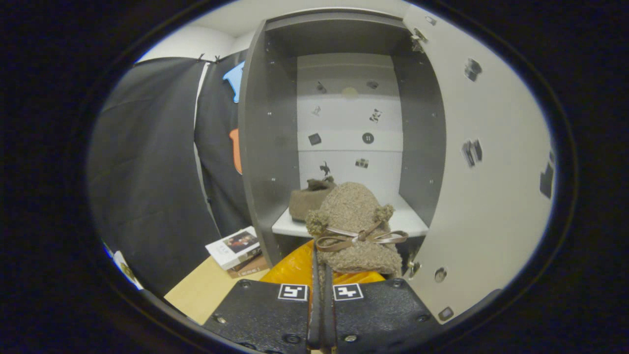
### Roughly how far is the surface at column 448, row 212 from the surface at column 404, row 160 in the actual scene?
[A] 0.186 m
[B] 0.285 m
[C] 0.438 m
B

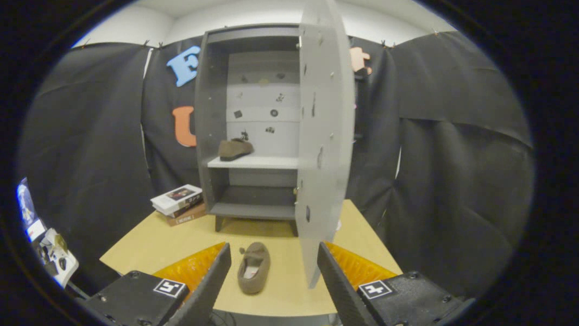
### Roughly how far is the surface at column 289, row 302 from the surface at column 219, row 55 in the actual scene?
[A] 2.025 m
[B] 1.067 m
B

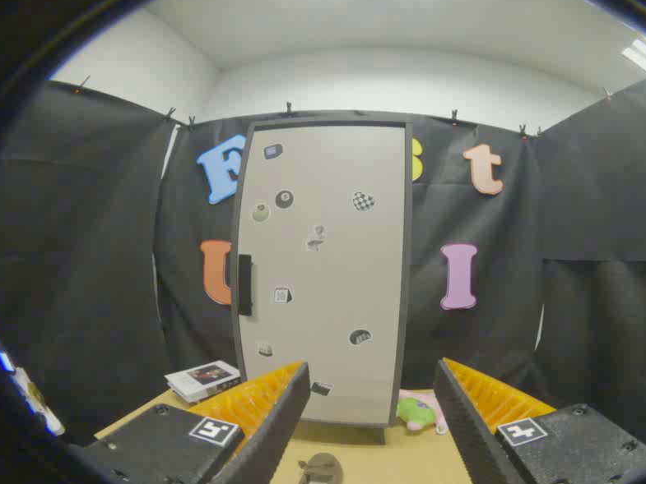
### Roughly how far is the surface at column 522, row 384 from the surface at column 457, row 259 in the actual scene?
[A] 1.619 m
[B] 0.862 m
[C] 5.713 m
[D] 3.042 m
B

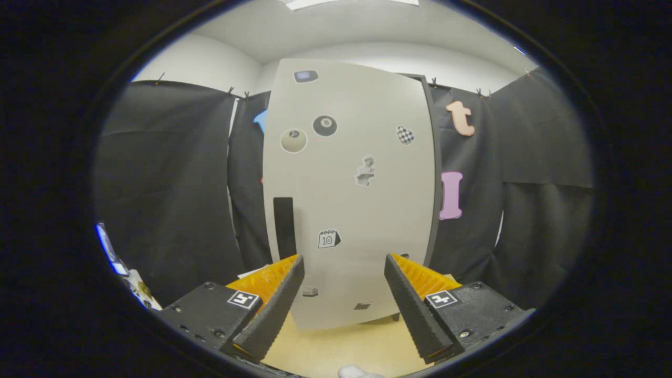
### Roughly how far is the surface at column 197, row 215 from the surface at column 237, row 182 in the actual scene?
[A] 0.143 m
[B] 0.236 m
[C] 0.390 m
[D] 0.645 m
C

